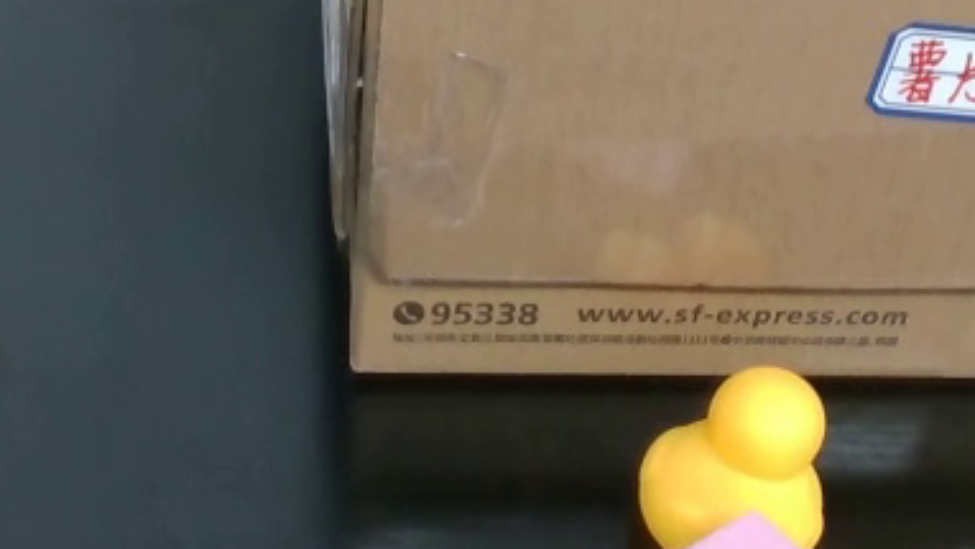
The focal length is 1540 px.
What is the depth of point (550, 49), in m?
0.369
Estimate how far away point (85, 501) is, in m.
0.401
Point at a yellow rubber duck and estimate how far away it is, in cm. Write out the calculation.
Position in the image: (718, 468)
Opposite edges: (644, 460), (812, 460)
Apparent size = 812 − 644 = 168 px
True size ≈ 4.3 cm
Depth = focal length × true size / apparent size = 1540 × 4.3 / 168 = 39.4 cm
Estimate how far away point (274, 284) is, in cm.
47.4
